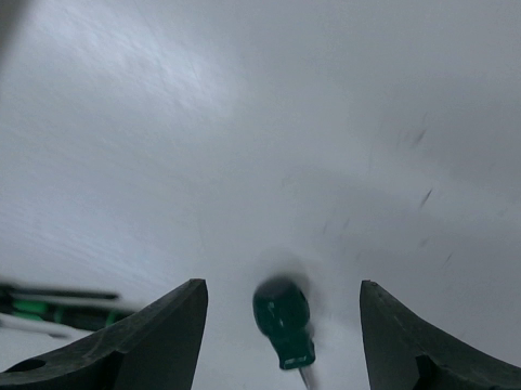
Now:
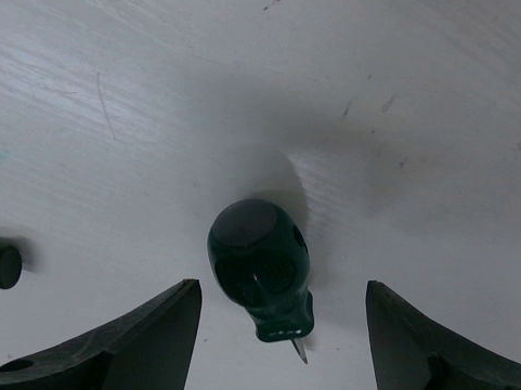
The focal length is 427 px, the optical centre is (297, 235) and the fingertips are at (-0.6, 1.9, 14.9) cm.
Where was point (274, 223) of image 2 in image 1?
[289, 285]
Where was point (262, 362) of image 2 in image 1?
out of view
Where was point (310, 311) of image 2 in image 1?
[313, 349]
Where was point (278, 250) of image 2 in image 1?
[291, 299]
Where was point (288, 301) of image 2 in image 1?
[297, 335]
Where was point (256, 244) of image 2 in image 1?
[278, 296]
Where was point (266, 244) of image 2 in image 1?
[285, 295]
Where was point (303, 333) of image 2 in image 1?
[308, 361]
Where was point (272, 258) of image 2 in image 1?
[288, 303]
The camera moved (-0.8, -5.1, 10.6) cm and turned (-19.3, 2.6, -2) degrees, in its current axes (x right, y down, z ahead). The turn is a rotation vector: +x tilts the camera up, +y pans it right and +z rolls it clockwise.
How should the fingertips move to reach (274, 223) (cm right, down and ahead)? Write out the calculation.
Match in image 1: (289, 285)
Lens distortion: small
With the camera's turn undone = (289, 285) rotated by (19.3, -2.6, 2) degrees = (270, 139)
Disparity in y = 139 - 223 = -84 px
Pixels from centre = 139 - 235 = -96 px
Depth = (focal length * move down - pixels from centre * move ahead) / disparity = (427 * (-5.1) - (-96) * 10.6) / (-84) = (-2177.7 - (-1017.6)) / (-84) = -1160.1 / (-84) = 13.8 cm
Right of the camera = (x - centre x) * depth / focal length = (274 - 297) * 13.8 / 427 = -0.7 cm
Down from the camera = (y - centre y) * depth / focal length = (223 - 235) * 13.8 / 427 = -0.4 cm
From the fingertips = (right, down, depth) - fingertips = (-0.7, -0.4, 13.8) - (-0.6, 1.9, 14.9) = (-0.1, -2.3, -1.1) cm
Between the fingers? no
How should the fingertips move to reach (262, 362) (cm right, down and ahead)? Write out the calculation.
Match in image 1: out of view, so can't triangulate
Depth by eye ~ 21.7 cm
Right of the camera = (x - centre x) * depth / focal length = (262 - 297) * 21.7 / 427 = -1.8 cm
Down from the camera = (y - centre y) * depth / focal length = (362 - 235) * 21.7 / 427 = 6.5 cm
From the fingertips = (right, down, depth) - fingertips = (-1.8, 6.5, 21.7) - (-0.6, 1.9, 14.9) = (-1.2, 4.6, 6.8) cm
Between the fingers? no
